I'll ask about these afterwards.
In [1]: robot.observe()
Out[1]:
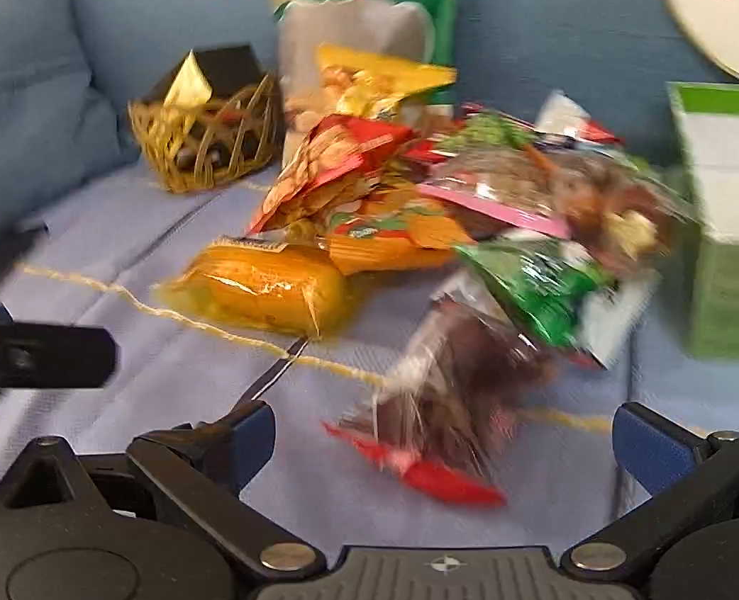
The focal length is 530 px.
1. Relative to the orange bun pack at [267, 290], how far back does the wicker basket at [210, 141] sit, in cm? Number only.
15.5
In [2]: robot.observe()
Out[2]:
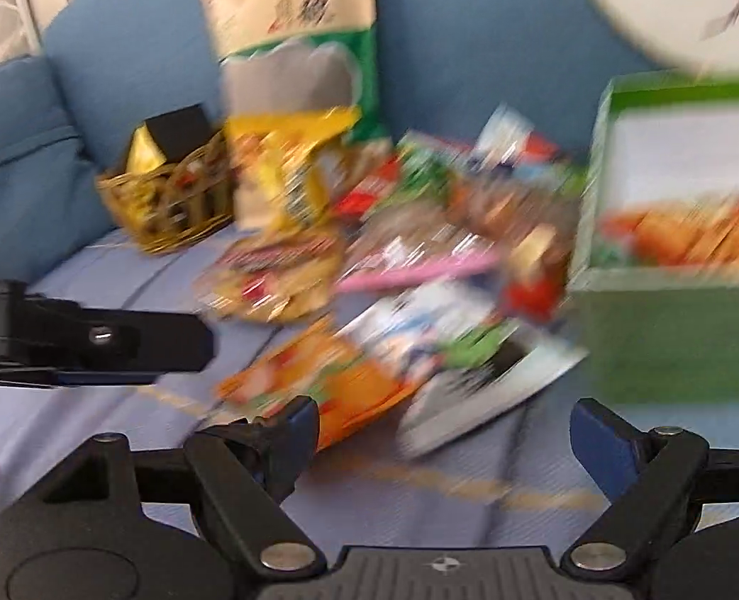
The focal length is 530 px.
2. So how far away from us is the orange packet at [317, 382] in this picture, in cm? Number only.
22.7
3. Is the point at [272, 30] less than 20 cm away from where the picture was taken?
No
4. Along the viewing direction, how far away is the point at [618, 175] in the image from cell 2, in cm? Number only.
29.2
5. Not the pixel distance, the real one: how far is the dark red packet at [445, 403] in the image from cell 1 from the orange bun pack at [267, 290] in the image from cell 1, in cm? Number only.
11.2
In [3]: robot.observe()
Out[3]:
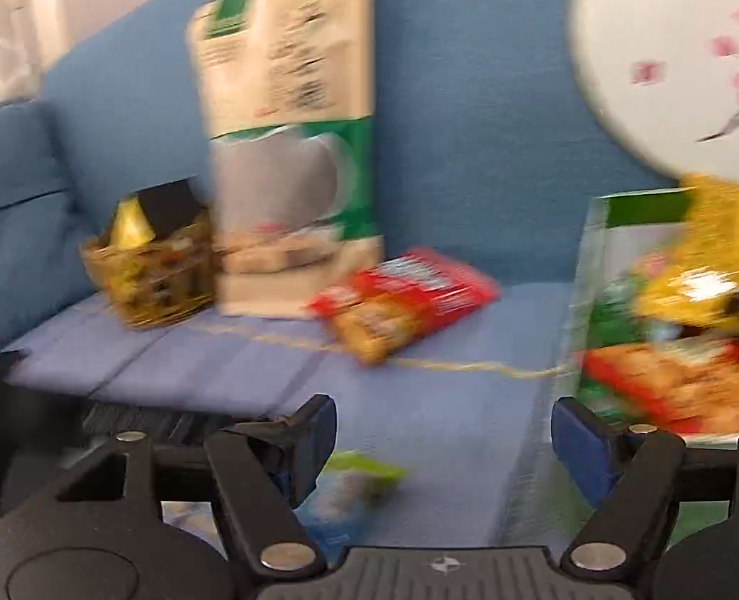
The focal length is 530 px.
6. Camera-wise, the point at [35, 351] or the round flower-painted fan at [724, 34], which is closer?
round flower-painted fan at [724, 34]
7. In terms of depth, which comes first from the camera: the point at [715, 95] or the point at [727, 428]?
point at [727, 428]
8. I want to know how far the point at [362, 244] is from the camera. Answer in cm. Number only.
39.9
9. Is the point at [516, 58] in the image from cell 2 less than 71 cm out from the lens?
Yes
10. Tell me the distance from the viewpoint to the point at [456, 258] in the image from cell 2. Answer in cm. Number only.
25.4
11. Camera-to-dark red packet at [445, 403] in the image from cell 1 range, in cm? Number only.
17.1
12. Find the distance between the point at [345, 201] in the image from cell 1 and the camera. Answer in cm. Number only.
26.5
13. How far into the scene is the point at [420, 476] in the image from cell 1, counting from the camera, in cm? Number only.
16.9
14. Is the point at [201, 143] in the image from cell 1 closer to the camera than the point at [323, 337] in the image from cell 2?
No
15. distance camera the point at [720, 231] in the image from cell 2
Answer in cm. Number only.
16.8
